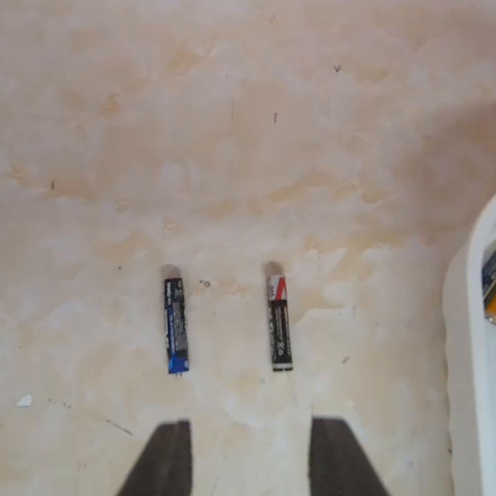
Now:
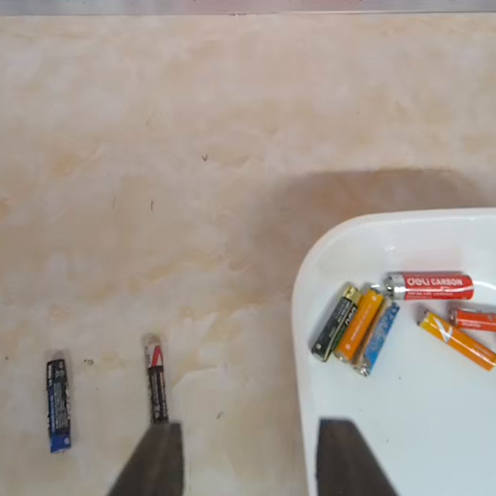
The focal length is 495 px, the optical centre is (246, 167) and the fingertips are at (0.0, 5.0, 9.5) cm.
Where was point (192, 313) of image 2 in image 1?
[318, 246]
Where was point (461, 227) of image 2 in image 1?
out of view
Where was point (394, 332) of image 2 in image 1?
out of view
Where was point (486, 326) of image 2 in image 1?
out of view
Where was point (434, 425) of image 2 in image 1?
out of view
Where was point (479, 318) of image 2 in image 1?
out of view
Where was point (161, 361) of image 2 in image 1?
[284, 294]
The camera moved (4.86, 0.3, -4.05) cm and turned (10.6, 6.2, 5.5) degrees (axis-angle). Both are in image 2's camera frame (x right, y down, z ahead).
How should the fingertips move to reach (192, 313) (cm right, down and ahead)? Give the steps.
In image 1: (318, 246)
Lens distortion: small
With the camera's turn undone = (318, 246) rotated by (-10.6, -6.2, -5.5) degrees = (278, 337)
Shift in x = 278 - 192 = 86 px
Pixels from centre = 278 - 246 = 32 px
Depth = (focal length × move right - pixels from centre × move ahead) / shift = (495 × 4.86 - 32 × (-4.05)) / 86 = (2405.7 - (-129.6)) / 86 = 2535.3 / 86 = 29.5 cm
Right of the camera ≈ -3.2 cm
Down from the camera ≈ 8.2 cm
Offset = (right, down, depth) - fingertips = (-3.2, 8.2, 29.5) - (0.0, 5.0, 9.5) = (-3.2, 3.2, 20.0) cm
Between the fingers? no
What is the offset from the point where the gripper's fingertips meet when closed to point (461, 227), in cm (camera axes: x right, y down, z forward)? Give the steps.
In image 1: out of view, so can't triangulate
Depth by eye ≈ 26.4 cm
Right of the camera ≈ 11.5 cm
Down from the camera ≈ 3.0 cm
Offset = (right, down, depth) - fingertips = (11.5, 3.0, 26.4) - (0.0, 5.0, 9.5) = (11.5, -2.0, 16.9) cm
Between the fingers? no
